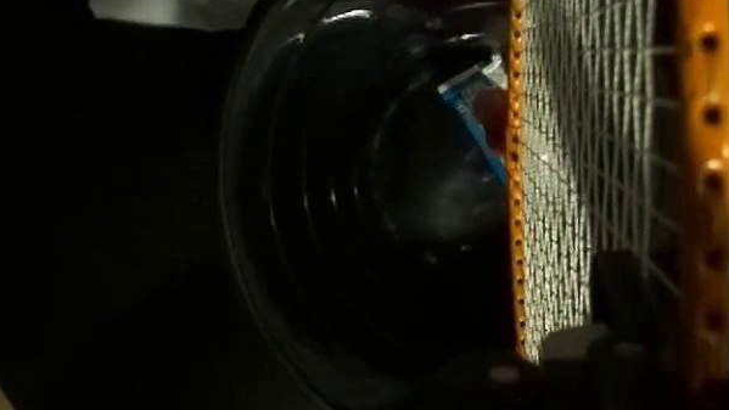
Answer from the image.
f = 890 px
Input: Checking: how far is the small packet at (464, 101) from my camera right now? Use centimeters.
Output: 62.4 centimeters
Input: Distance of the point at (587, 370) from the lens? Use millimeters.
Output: 121 millimeters
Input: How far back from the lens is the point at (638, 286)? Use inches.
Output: 5.7 inches
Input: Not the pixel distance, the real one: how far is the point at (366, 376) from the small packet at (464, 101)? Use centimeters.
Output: 25.4 centimeters
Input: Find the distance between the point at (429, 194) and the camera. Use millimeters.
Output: 635 millimeters
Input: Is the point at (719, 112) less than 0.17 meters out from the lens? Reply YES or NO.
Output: YES
